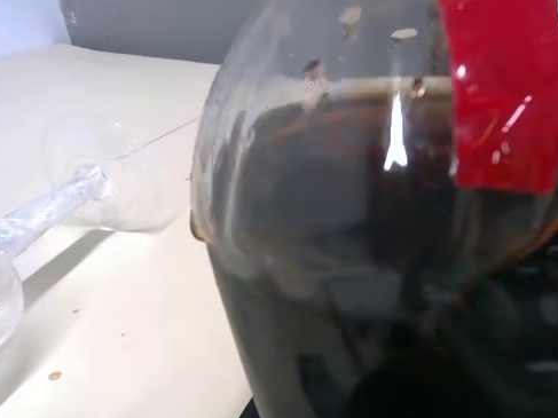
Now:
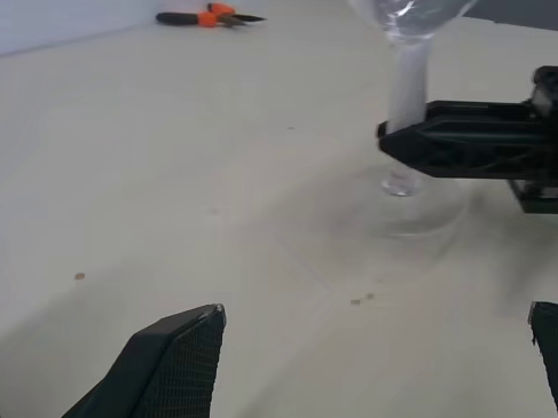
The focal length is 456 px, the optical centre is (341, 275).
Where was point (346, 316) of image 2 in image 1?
out of view
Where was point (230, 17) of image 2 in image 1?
out of view
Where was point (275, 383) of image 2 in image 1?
out of view
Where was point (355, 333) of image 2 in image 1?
out of view
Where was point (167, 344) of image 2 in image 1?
on the gripper
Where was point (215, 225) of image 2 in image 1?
out of view
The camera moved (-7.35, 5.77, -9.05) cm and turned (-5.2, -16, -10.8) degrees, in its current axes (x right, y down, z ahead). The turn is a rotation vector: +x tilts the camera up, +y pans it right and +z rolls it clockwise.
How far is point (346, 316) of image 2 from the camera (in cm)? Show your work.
In image 1: out of view, so can't triangulate
Depth ≈ 21.7 cm
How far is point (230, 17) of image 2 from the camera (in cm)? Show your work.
In image 1: out of view, so can't triangulate
Depth ≈ 66.6 cm
